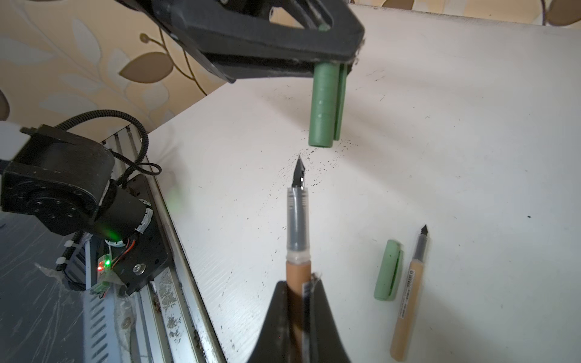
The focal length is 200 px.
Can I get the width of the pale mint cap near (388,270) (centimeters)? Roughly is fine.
2

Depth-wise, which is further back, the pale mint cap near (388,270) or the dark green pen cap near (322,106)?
pale mint cap

